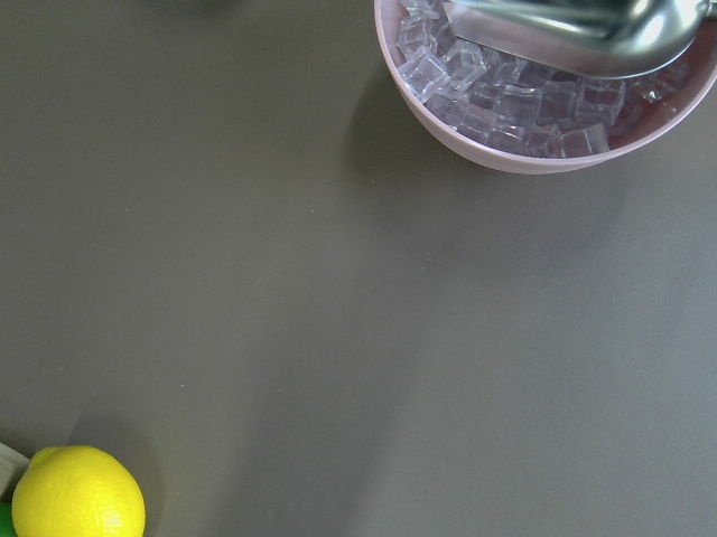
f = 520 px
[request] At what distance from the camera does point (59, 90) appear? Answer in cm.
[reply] 41.9 cm
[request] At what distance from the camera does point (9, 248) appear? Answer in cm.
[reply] 40.2 cm
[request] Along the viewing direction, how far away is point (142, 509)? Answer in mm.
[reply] 347 mm
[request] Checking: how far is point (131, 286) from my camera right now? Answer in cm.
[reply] 38.9 cm
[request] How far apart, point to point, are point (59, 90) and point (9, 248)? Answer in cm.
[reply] 13.4 cm
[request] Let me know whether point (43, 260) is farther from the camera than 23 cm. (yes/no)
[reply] yes
